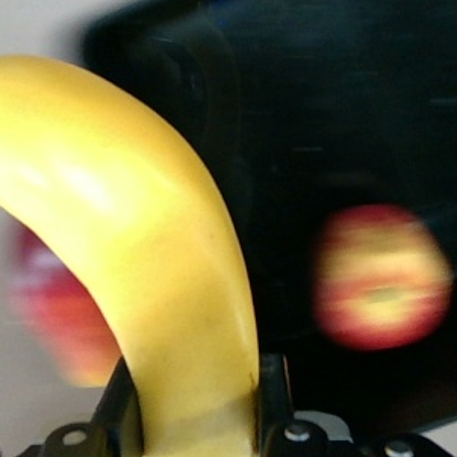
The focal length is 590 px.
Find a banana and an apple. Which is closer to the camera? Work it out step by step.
Banana: pixel (71, 153), depth ≈ 11.5 cm
Apple: pixel (383, 274), depth ≈ 30.9 cm
Compare the depths: 11.5 < 30.9
Closer: banana
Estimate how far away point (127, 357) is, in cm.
13.6
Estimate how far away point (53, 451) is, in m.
0.112
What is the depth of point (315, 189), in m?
0.346
